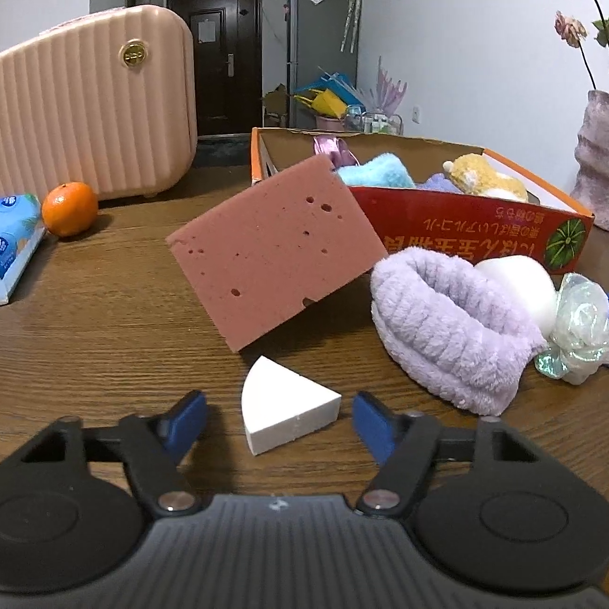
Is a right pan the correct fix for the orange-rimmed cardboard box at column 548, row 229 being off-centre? yes
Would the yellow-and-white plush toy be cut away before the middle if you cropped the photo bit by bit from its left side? no
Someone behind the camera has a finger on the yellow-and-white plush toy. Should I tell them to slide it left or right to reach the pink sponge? left
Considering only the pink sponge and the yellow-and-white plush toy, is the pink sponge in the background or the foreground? the foreground
